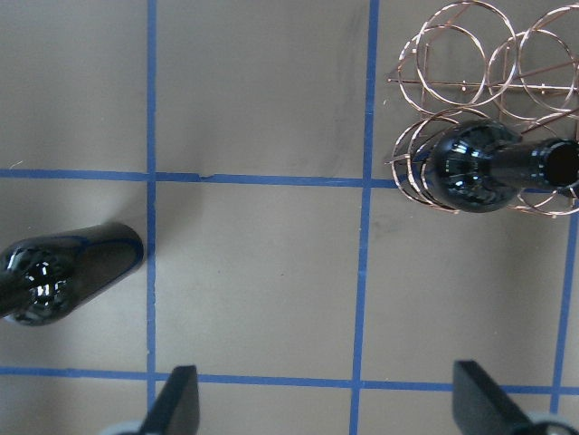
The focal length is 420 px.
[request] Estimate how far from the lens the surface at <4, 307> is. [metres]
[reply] Seen from the camera, the surface at <4, 307> lies at a depth of 0.284 metres.
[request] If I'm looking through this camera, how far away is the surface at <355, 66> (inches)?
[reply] The surface at <355, 66> is at a depth of 18.1 inches.
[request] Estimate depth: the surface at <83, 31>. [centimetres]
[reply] The distance between the lens and the surface at <83, 31> is 45.8 centimetres.
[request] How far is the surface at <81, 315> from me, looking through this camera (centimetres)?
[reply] The camera sees the surface at <81, 315> at a depth of 49.4 centimetres.
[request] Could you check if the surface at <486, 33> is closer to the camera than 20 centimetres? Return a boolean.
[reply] false
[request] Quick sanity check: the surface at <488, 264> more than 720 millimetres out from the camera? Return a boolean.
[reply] false
